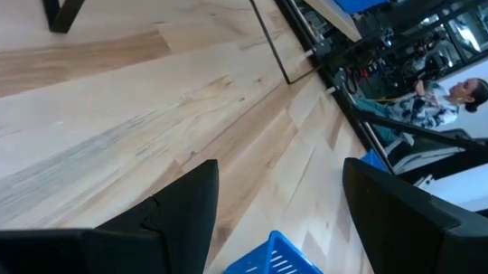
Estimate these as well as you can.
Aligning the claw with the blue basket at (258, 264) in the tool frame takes 0.008 meters left and 0.115 meters down.
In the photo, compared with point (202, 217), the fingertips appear higher.
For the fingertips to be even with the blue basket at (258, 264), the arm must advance 0.067 meters.
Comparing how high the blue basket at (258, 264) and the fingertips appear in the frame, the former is lower.
